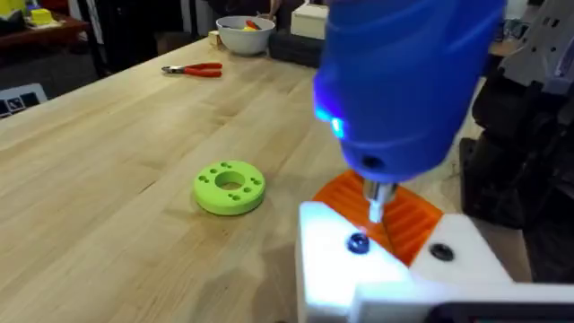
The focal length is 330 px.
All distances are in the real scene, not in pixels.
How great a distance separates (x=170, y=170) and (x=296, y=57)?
1.639 ft

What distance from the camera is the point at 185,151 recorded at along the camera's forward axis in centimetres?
49.1

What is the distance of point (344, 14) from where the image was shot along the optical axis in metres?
0.078

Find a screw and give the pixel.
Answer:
[356,242]

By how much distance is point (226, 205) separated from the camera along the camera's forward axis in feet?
1.233

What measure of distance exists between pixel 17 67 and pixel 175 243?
137.82 inches

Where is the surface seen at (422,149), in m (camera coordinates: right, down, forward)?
(0.039, -0.004, 0.091)

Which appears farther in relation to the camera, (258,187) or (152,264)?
(258,187)

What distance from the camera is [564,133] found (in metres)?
0.351

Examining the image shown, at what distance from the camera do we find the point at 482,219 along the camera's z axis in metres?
0.410

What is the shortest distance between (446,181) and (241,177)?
0.968 feet

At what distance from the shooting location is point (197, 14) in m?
2.794

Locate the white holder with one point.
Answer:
[332,274]

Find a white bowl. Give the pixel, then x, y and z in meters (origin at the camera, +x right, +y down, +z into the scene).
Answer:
[244, 36], at (-0.098, -0.314, 0.799)

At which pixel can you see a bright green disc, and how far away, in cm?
(228, 187), 42.6 cm

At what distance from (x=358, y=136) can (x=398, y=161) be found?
0.014m

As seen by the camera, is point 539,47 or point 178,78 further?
point 178,78

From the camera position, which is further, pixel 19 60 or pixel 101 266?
pixel 19 60

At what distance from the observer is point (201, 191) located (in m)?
0.391

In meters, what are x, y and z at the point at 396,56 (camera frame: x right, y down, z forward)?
(0.026, -0.025, 0.076)

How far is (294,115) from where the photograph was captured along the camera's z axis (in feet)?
1.990
